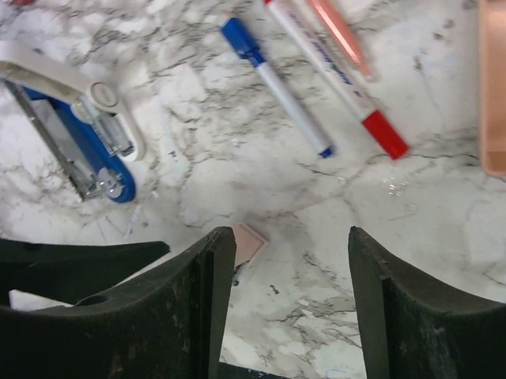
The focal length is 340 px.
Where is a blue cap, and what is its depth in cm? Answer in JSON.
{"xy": [234, 31], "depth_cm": 20.9}
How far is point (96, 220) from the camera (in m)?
0.343
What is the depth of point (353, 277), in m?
0.129
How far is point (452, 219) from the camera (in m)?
0.206
